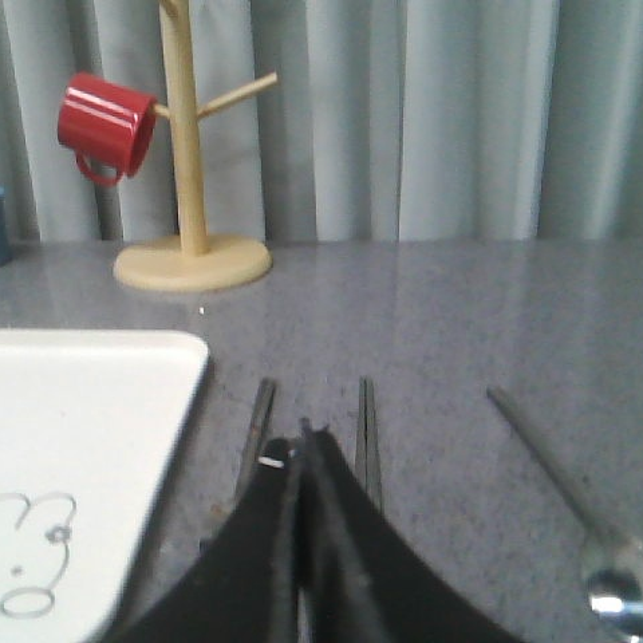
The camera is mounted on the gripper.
Q1. Which image direction, left or right, takes a centred tool toward the spoon located at 632,590?
A1. Right.

Q2. Where would you grab the tray located at 22,445, its left or right side, to pull it out toward the nearest side edge of the image?
A2. Left.

